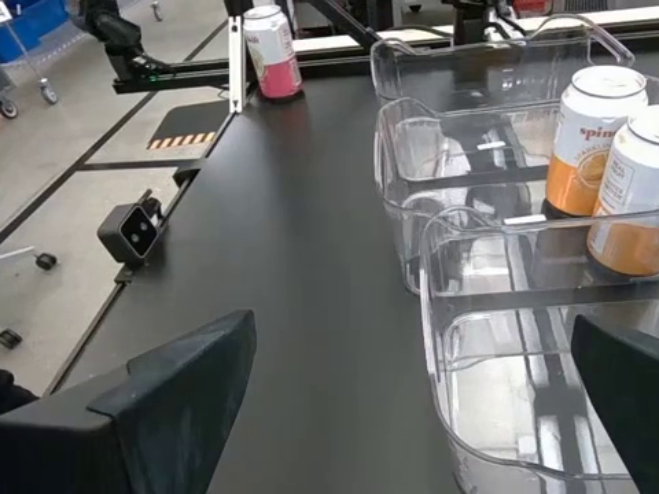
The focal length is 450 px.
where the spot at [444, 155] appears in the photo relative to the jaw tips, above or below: above
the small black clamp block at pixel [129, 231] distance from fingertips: 0.42 metres
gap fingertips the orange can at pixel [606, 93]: 0.32 metres
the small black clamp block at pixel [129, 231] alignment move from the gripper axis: left by 0.25 metres, down by 0.08 metres
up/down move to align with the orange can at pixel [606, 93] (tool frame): up by 0.05 metres
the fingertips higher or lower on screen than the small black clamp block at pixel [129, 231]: lower
